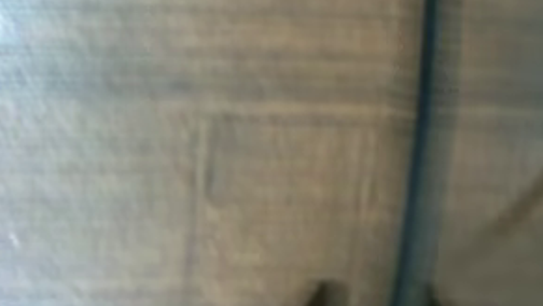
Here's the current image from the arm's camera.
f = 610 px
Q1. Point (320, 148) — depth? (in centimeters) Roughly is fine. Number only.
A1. 14

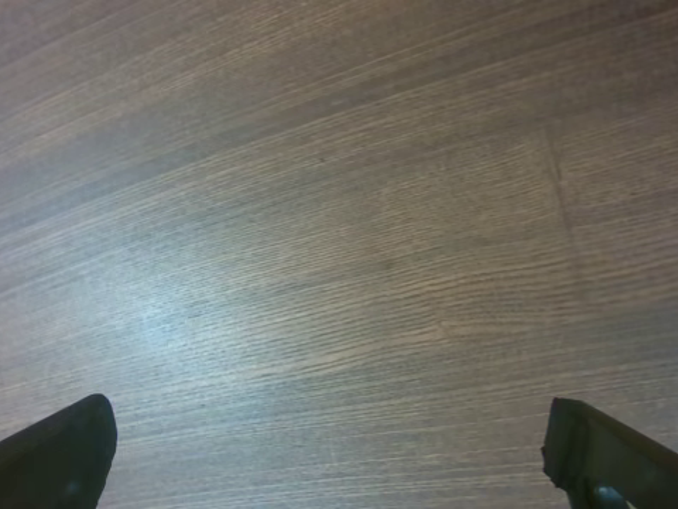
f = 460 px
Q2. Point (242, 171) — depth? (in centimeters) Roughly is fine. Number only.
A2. 29

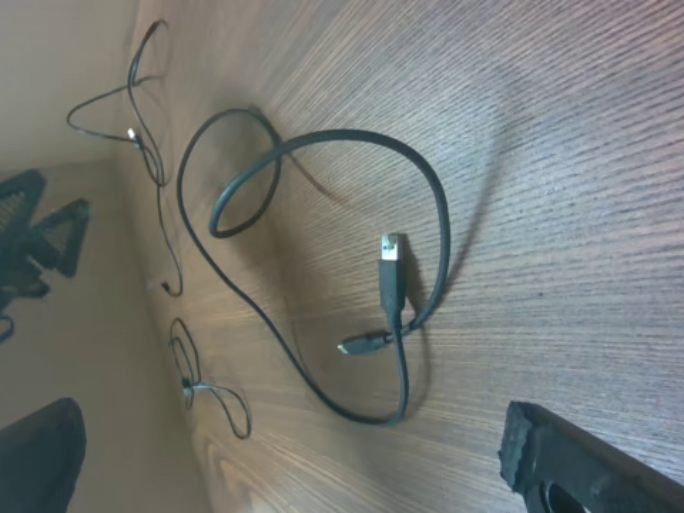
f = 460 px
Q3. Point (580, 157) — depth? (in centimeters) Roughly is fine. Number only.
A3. 16

